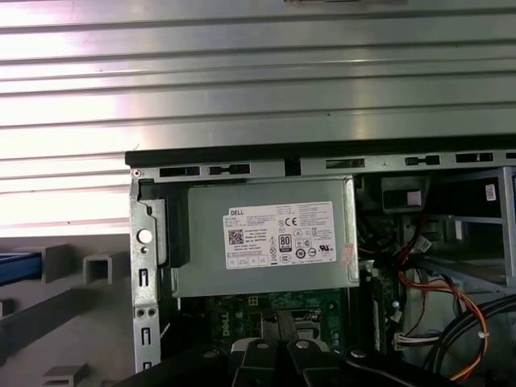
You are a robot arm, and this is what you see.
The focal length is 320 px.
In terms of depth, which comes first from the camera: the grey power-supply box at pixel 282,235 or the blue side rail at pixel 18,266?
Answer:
the grey power-supply box
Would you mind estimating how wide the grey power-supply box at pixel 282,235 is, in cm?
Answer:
roughly 8 cm
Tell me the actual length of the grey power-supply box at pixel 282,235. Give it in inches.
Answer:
roughly 5 in
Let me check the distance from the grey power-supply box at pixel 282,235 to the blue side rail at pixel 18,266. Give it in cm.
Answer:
roughly 26 cm
